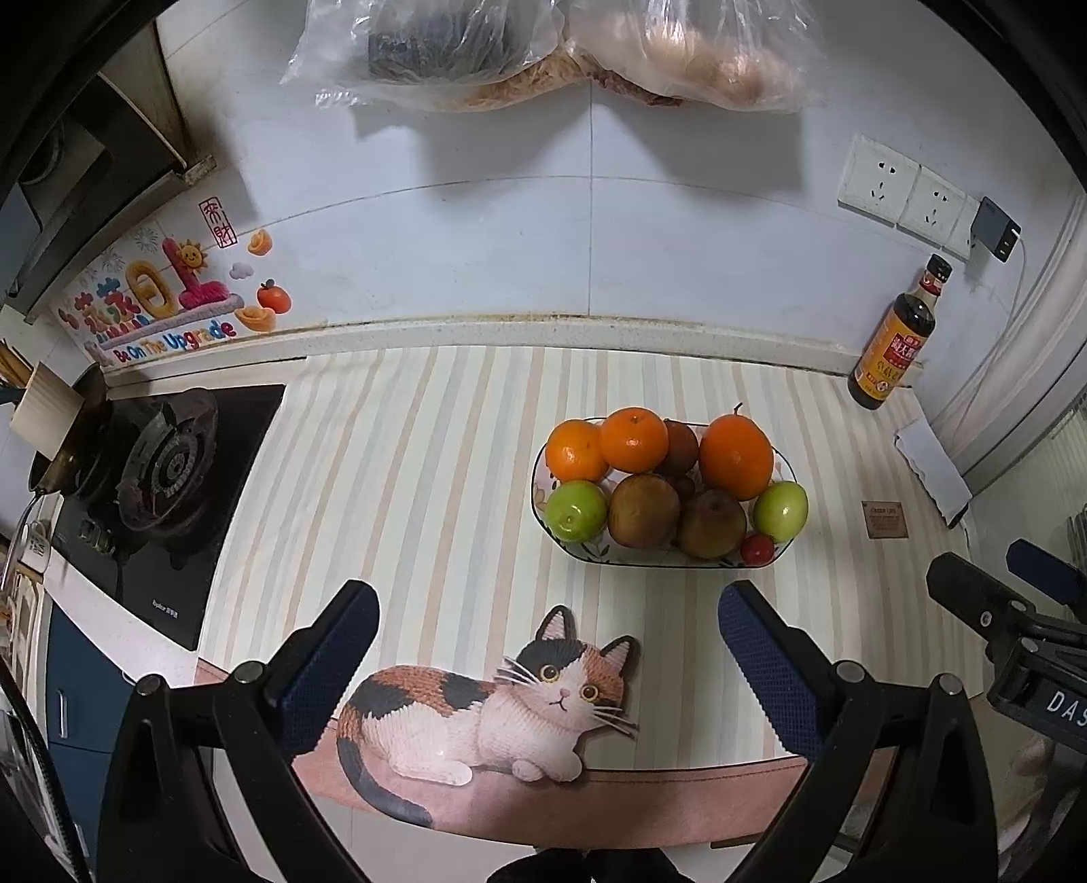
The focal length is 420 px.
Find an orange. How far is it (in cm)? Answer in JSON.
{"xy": [632, 437], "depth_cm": 34.4}
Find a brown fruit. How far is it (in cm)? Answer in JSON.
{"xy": [643, 513], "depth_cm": 33.1}
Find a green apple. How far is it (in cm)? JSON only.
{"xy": [575, 513], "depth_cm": 33.8}
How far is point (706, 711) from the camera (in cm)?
29.9
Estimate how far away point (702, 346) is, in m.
0.493
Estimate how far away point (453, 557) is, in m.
0.388
